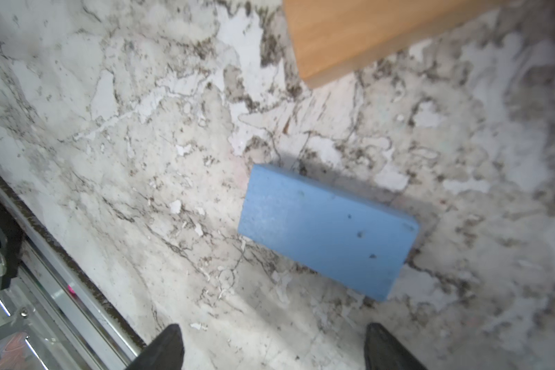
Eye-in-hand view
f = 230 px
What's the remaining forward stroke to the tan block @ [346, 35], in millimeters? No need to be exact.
23mm.
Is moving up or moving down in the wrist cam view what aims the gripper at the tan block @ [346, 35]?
Up.
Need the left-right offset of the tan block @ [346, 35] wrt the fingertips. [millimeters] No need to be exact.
23mm right.
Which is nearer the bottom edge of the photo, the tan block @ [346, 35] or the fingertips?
The fingertips.
